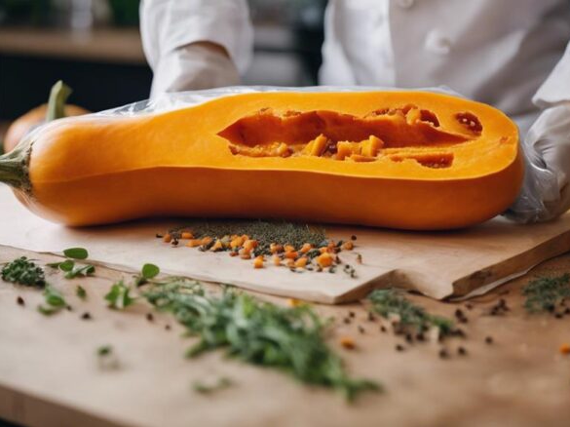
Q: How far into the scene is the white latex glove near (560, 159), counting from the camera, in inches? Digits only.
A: 37.7
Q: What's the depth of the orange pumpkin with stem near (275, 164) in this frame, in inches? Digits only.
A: 36.4
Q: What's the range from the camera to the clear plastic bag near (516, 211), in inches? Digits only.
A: 37.7
